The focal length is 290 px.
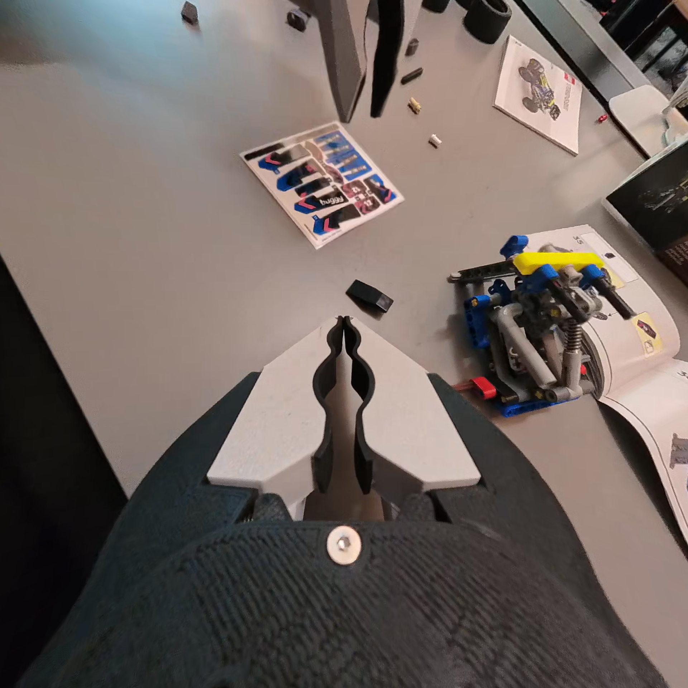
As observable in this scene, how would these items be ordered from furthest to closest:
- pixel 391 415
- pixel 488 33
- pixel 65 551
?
pixel 488 33 → pixel 65 551 → pixel 391 415

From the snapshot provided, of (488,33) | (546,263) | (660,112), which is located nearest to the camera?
(546,263)

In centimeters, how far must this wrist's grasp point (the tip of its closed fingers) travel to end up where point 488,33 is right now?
38.8

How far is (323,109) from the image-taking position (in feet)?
0.708

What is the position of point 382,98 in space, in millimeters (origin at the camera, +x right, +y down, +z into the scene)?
(23, -148, 173)

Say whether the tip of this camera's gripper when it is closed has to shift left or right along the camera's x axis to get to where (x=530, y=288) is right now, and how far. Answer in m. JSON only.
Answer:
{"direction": "right", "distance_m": 0.093}

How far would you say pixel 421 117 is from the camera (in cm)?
24.7

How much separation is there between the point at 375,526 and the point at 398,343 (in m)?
0.130

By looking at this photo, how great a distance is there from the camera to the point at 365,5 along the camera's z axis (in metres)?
0.133

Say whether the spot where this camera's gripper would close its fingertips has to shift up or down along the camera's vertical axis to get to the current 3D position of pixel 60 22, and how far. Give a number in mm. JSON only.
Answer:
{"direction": "up", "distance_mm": 179}

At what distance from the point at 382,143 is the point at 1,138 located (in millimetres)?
223

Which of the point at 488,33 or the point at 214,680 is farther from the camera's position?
the point at 488,33

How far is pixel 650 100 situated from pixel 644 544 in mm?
552

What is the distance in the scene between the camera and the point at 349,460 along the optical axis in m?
0.146

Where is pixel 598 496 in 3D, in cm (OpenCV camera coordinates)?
(16.0, 9.6, 18.2)

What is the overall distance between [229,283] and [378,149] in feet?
0.522

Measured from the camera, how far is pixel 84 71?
16.8cm

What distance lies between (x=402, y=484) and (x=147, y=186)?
19.4 centimetres

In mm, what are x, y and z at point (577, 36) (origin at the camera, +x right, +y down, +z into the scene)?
(322, -424, 398)

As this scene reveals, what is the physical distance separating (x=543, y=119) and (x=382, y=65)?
243 mm

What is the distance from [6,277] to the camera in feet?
0.428

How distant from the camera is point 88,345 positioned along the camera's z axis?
0.129m

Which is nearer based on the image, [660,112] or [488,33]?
[488,33]

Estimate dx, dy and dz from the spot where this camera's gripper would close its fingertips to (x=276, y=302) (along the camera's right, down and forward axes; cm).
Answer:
(-3.8, -0.9, 0.8)

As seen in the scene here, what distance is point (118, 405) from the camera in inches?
4.94

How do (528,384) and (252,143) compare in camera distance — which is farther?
(252,143)

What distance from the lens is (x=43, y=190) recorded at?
14.3 cm
